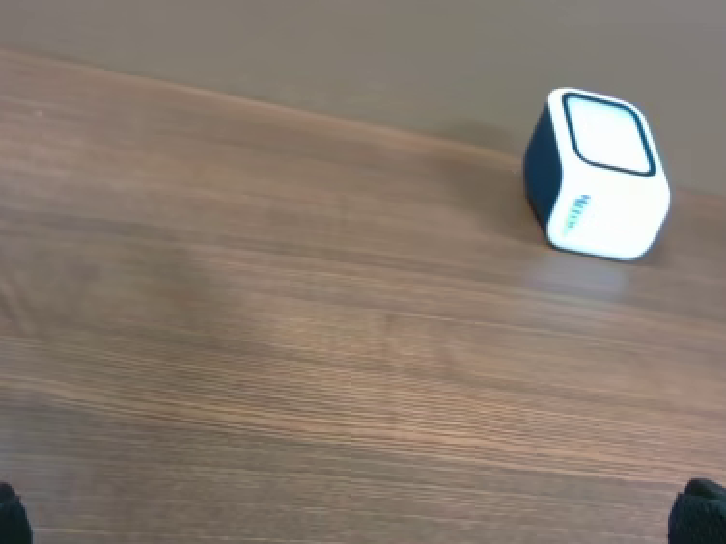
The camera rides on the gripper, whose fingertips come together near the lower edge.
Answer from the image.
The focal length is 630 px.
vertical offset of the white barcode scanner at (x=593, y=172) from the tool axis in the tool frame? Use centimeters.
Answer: 4.8 down
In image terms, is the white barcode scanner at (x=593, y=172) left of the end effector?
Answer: No
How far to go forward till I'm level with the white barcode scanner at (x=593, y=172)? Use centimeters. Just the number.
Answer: 38.3
